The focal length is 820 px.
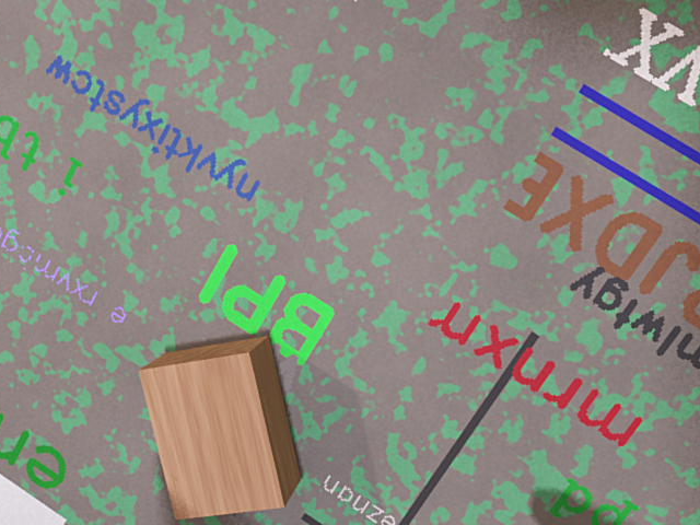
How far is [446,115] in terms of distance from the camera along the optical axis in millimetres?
153

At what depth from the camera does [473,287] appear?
15.7 cm

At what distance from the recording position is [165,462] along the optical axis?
16.1 cm

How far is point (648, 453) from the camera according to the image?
155 millimetres

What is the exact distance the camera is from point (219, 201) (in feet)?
0.537

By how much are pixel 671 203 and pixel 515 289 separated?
0.031 metres

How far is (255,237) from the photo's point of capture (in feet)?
0.536

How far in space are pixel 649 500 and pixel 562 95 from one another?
7.8 centimetres

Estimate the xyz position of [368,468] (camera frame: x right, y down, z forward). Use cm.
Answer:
(0.4, 4.2, 16.7)

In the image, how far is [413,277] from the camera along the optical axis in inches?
6.25

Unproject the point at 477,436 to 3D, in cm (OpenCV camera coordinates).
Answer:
(2.5, 3.4, 16.1)

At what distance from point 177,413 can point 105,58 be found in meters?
0.072

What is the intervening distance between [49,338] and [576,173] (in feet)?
0.373

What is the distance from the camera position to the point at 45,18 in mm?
165
